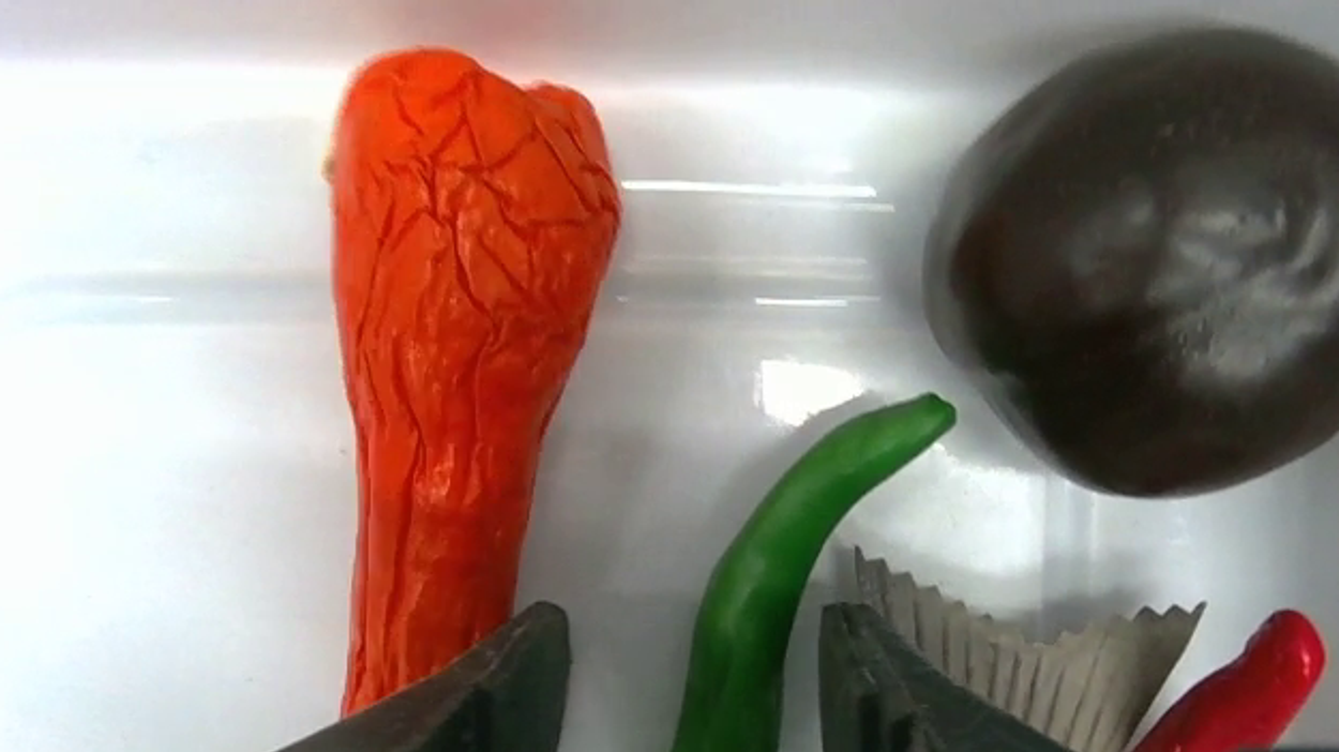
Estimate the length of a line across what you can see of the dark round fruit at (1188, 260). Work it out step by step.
True size ≈ 5.8 cm
Endpoints: (1041, 83), (1333, 433)
Size in pixels = √((1333 − 1041)² + (433 − 83)²) = 456 px
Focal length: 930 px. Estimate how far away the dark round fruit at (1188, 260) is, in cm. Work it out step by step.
Distance from the camera = focal length × true size / size in pixels = 930 × 5.8 / 456 = 11.8 cm
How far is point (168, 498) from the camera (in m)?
0.15
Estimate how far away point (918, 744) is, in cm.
8.6
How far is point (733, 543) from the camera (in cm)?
15.2
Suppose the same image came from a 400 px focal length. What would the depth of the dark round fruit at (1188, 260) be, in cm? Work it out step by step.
Distance from the camera = focal length × true size / size in pixels = 400 × 5.8 / 456 = 5.1 cm
